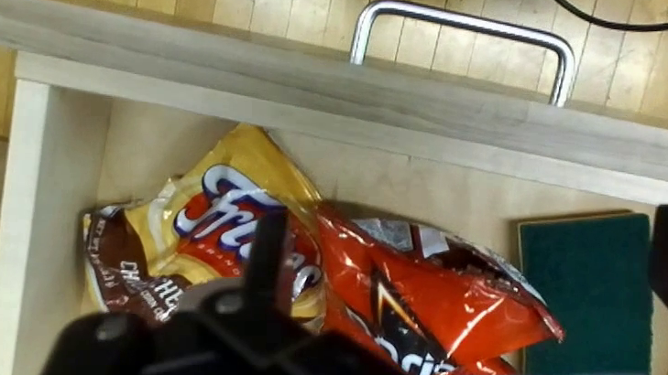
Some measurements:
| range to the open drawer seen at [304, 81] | 10in |
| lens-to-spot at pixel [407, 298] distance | 13in |
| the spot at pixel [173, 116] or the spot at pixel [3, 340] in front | The spot at pixel [3, 340] |
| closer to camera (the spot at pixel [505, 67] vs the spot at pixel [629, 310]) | The spot at pixel [629, 310] |
